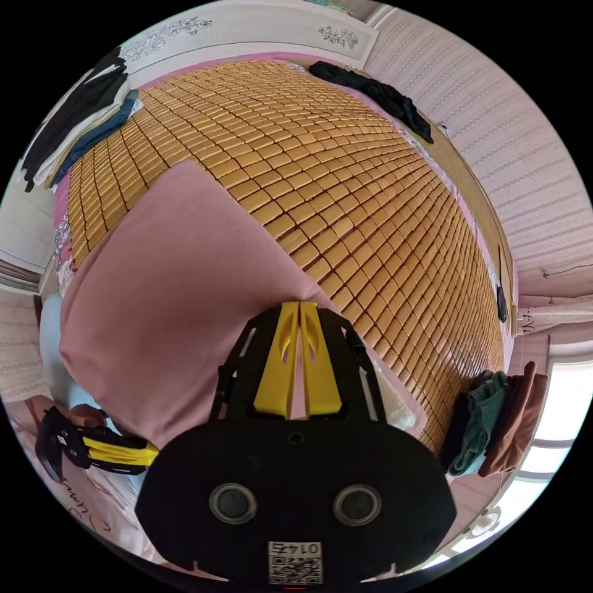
Q: Depth to pixel 348,159, please. Roughly is fine.
A: 24 centimeters from the camera.
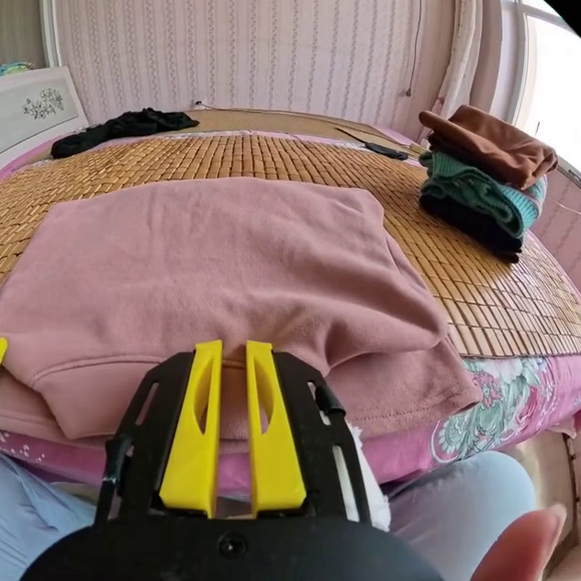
Q: Depth to pixel 53,317, please. Roughly is fine.
A: 14 centimeters from the camera.
